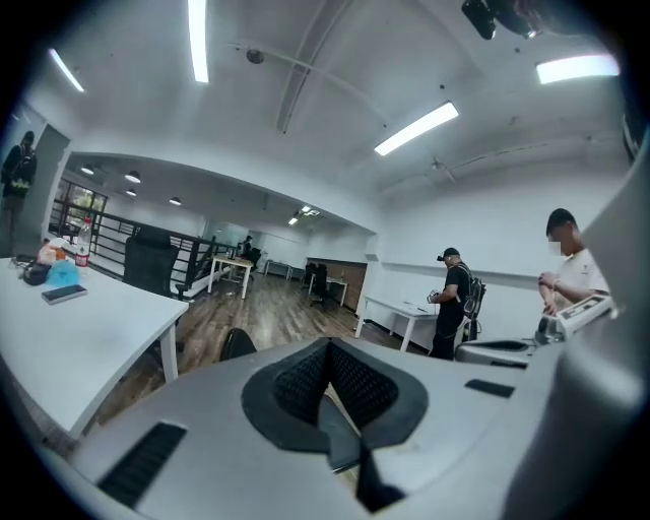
3D dist the surface at [410, 272] to the surface at [443, 205]	5 ft
farther one between the surface at [443, 205] and the surface at [217, 281]	the surface at [217, 281]
further back: the surface at [410, 272] or the surface at [381, 151]	the surface at [410, 272]
lens-to-surface at [415, 268] distance	9 ft
the surface at [384, 250] depth	11 ft
